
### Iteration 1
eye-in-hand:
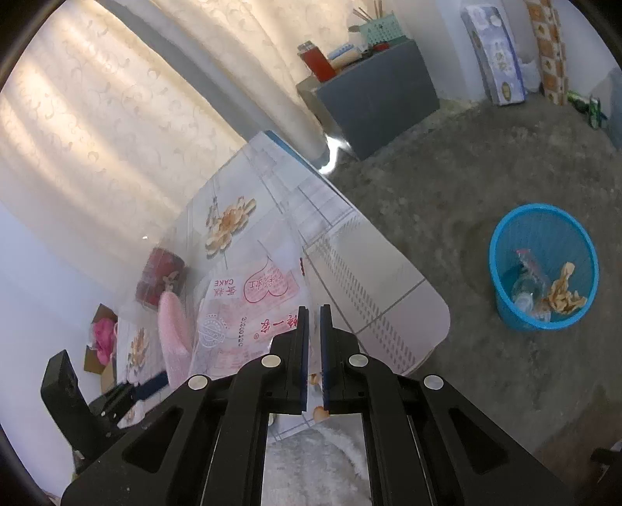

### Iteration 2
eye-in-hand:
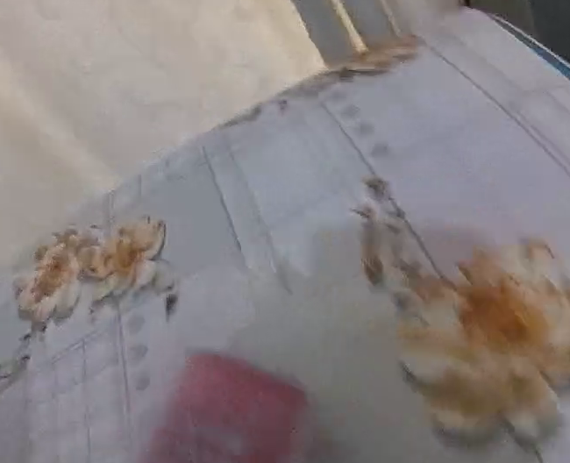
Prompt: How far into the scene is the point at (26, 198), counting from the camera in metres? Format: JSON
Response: {"result_m": 0.998}

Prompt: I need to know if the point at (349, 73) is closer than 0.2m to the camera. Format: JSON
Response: {"result": false}

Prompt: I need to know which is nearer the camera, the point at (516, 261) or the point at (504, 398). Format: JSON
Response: {"result": "point at (504, 398)"}

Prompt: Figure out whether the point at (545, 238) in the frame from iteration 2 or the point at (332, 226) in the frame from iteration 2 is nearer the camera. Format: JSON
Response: {"result": "point at (545, 238) in the frame from iteration 2"}

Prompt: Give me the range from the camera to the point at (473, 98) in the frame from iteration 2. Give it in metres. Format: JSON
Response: {"result_m": 0.306}

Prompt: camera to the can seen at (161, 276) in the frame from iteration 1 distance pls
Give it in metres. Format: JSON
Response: {"result_m": 0.302}

